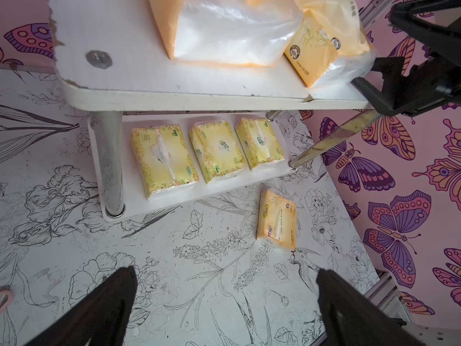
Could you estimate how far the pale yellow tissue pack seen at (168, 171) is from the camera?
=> Roughly 0.342 meters
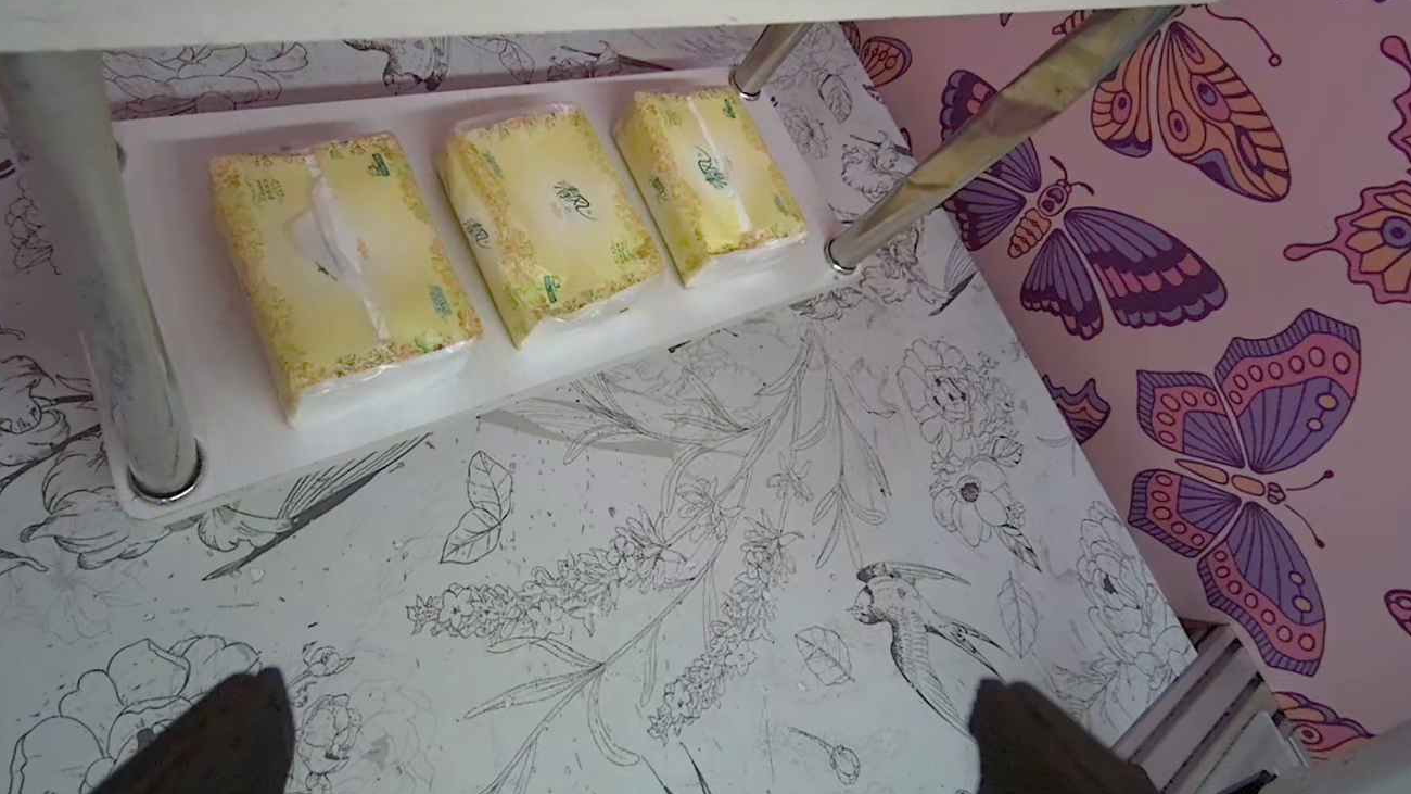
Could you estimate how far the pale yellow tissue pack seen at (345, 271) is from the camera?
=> Roughly 0.344 meters
